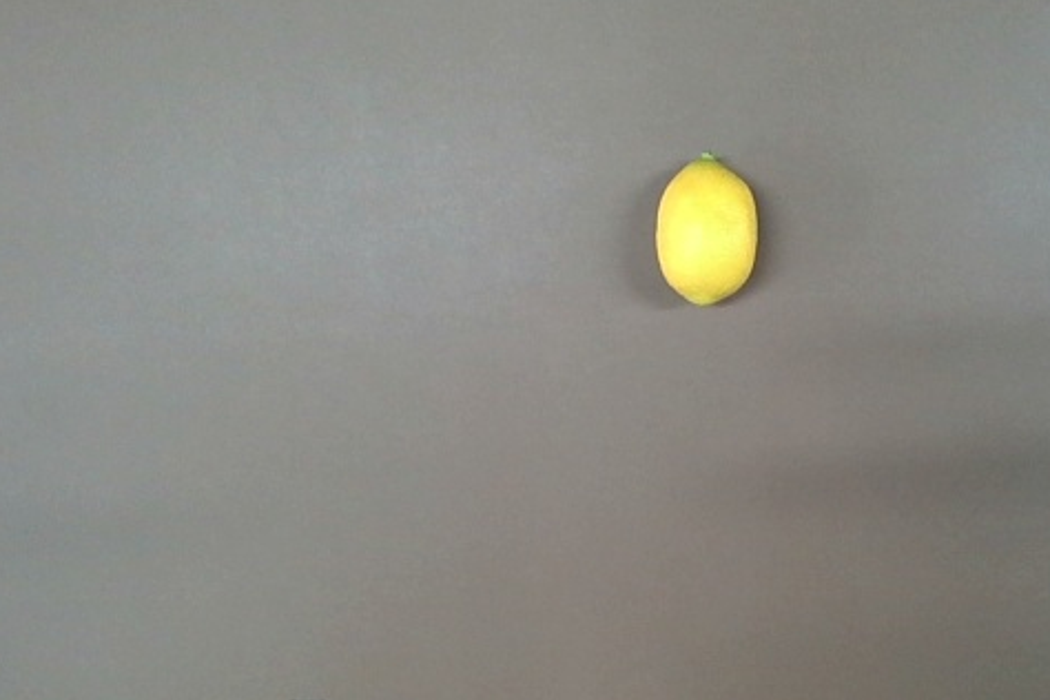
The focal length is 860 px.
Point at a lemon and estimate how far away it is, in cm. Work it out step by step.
Location: (707, 224)
Opposite edges: (706, 153), (706, 304)
Size in the image = 304 - 153 = 151 px
Physical size ≈ 9.4 cm
Distance from the camera = focal length × physical size / size in the image = 860 × 9.4 / 151 = 53.5 cm
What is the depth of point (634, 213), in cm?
56.8
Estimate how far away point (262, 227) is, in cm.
57.7
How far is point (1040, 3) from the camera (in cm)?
53.6
